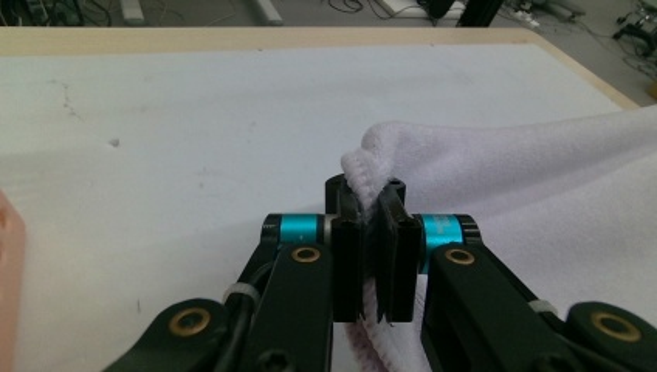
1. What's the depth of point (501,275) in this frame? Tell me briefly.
2.5 inches or so.
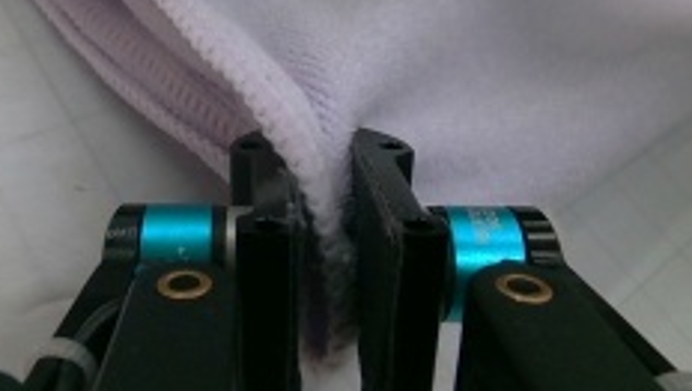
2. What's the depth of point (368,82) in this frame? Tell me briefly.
5.5 inches or so.
